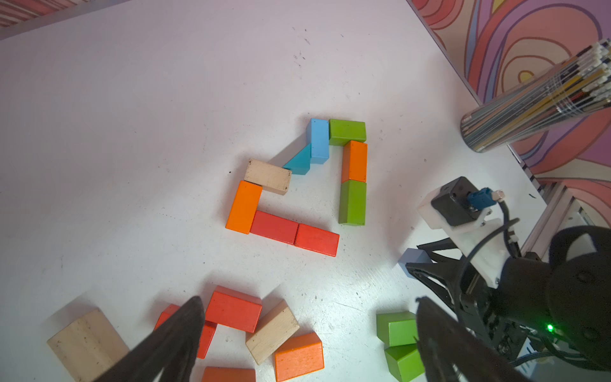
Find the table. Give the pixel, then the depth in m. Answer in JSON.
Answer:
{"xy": [132, 132], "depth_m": 0.276}

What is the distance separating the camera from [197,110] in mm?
303

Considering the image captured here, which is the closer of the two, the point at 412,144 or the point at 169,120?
the point at 169,120

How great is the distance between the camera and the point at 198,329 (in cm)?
9.1

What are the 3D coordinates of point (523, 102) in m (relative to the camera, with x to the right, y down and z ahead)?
(0.346, -0.127, 0.339)

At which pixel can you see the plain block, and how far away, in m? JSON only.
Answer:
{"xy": [268, 175], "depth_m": 0.284}

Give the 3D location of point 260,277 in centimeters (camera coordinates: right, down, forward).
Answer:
(-6.1, 11.3, 28.4)

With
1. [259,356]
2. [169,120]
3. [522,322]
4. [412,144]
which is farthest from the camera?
[412,144]

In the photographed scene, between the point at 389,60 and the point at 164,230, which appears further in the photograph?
the point at 389,60

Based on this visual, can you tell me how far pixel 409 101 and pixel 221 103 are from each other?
34.0 centimetres

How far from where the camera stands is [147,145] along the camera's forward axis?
278mm

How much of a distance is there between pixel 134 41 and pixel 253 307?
0.373m

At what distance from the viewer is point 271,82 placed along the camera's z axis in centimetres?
34.3

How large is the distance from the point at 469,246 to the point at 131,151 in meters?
0.398

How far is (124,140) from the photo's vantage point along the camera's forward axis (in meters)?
0.272

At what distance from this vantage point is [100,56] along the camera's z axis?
0.284m

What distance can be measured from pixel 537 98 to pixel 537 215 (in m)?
0.259

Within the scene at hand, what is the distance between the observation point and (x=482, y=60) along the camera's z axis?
0.486 m

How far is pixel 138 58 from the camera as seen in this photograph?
0.296 metres
